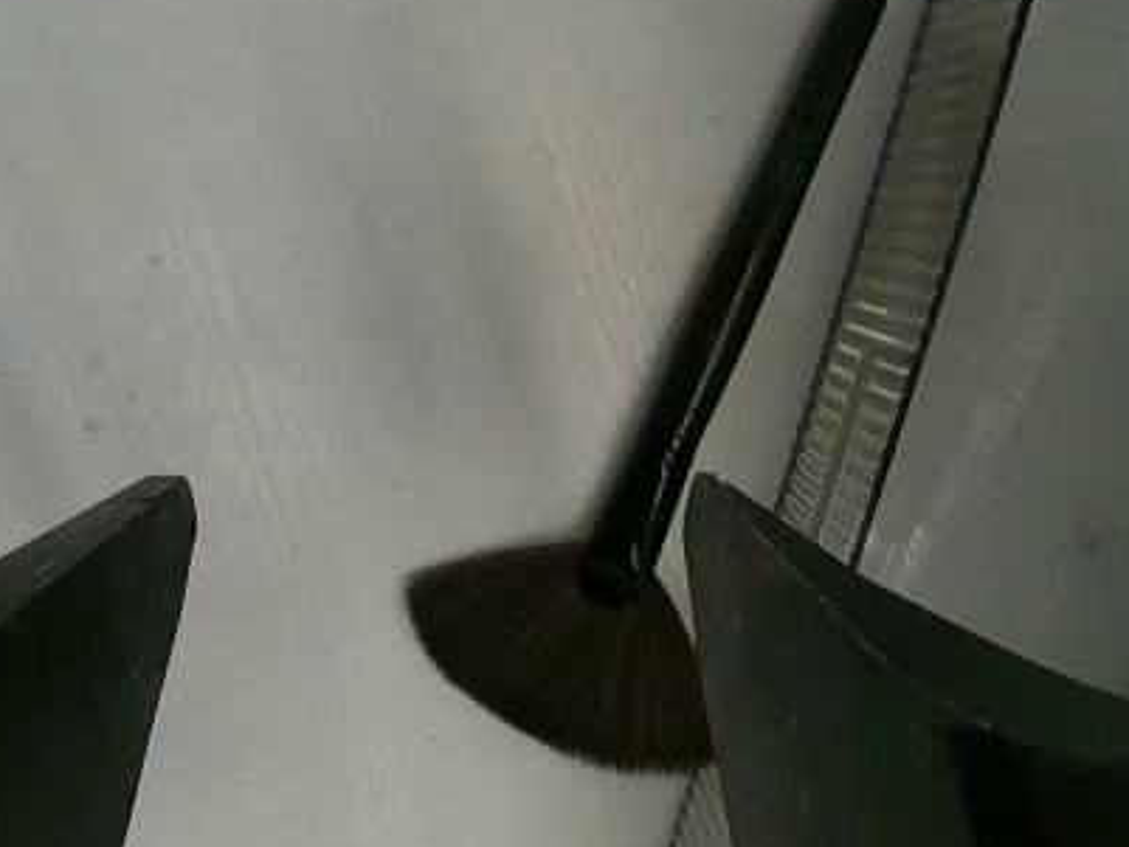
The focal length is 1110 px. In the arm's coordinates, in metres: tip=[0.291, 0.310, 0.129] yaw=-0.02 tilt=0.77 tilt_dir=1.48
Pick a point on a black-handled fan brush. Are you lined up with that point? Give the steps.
Black-handled fan brush: at (733, 305)
Where the gripper would land if lowered straight down: (428, 397)
Offset right in the image ≈ 0.069 m
Offset up in the image ≈ 0.022 m
Image right, in the arm's axes = (cos(yaw), sin(yaw)) = (cos(-0.02), sin(-0.02)) = (1.000, -0.020)
Image up, in the arm's axes = (-sin(yaw), cos(yaw)) = (0.020, 1.000)
Move = offset right × image right + offset up × image up = 0.069 × (1.000, -0.020) + 0.022 × (0.020, 1.000) = (0.069, 0.021) m
Goal = tip + move = (0.291, 0.310) + (0.069, 0.021) = (0.360, 0.331) m
Distance to move = √(0.069² + 0.021²) = 0.072 m
Lined up (within 0.02 m)? 0.072 ≥ 0.02, so no
